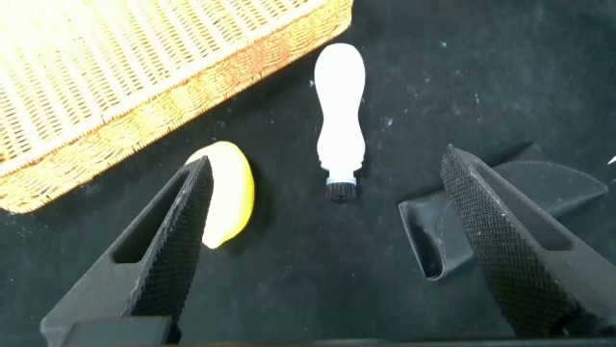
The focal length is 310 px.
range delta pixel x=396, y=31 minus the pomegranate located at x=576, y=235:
No pomegranate in this image
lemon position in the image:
x=229, y=193
